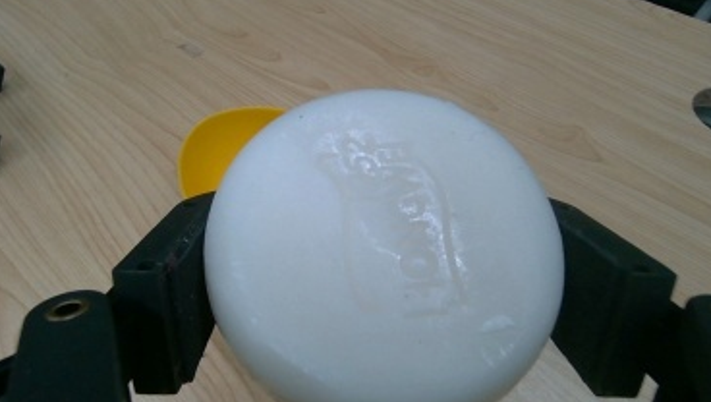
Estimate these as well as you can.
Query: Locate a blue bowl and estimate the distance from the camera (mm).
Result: Not in the image.
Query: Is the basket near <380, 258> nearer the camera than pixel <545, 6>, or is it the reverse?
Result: Basket not visible.
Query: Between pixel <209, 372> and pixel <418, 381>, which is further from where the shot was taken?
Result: Pixel <209, 372>.
